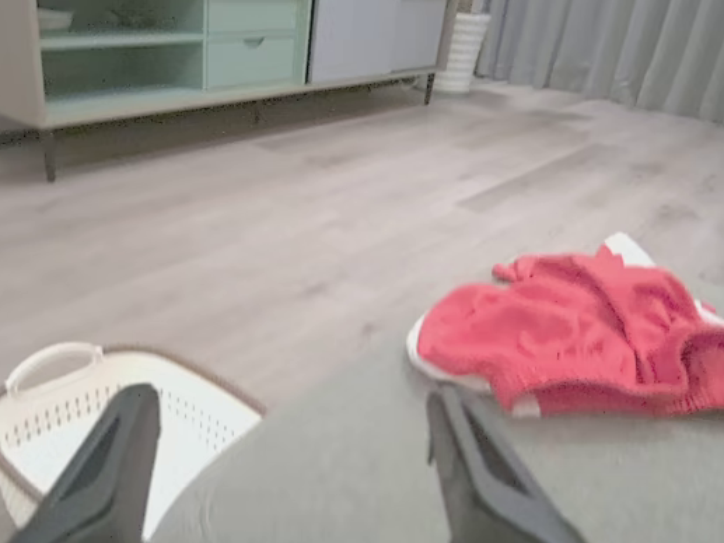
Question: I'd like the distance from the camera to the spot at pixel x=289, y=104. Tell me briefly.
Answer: Measured from the camera, the spot at pixel x=289, y=104 is 294.5 cm away.

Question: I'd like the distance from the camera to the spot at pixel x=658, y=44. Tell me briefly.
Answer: Measured from the camera, the spot at pixel x=658, y=44 is 373.8 cm away.

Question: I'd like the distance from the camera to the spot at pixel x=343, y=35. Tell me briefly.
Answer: Measured from the camera, the spot at pixel x=343, y=35 is 252.3 cm away.

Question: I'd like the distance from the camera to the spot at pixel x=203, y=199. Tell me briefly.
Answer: Measured from the camera, the spot at pixel x=203, y=199 is 175.5 cm away.

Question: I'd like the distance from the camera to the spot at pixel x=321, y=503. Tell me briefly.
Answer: Measured from the camera, the spot at pixel x=321, y=503 is 30.6 cm away.

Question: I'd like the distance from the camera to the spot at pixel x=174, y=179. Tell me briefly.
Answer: Measured from the camera, the spot at pixel x=174, y=179 is 185.7 cm away.

